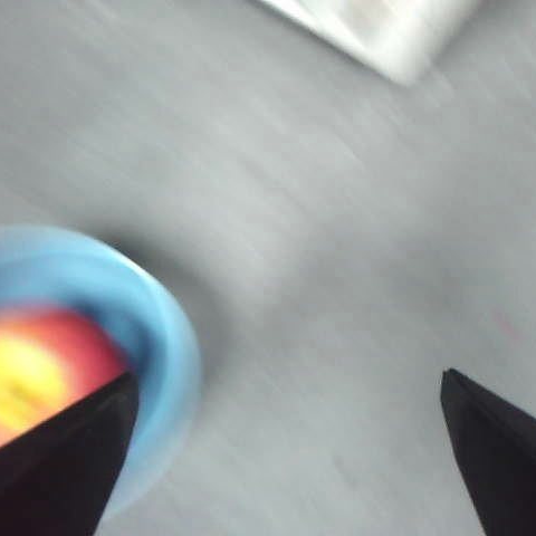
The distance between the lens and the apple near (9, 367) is 19.3 cm.
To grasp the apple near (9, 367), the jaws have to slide left.
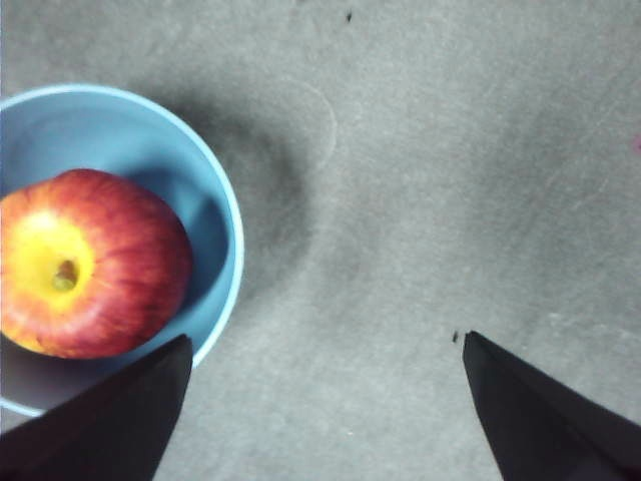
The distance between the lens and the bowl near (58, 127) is 18.7 cm.
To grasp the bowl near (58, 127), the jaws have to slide left.
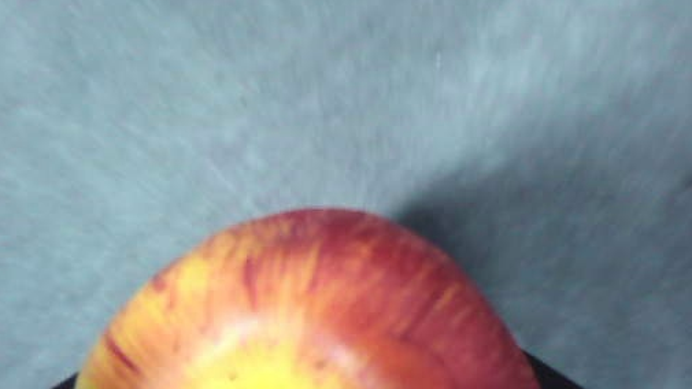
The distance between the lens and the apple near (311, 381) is 7.7 cm.
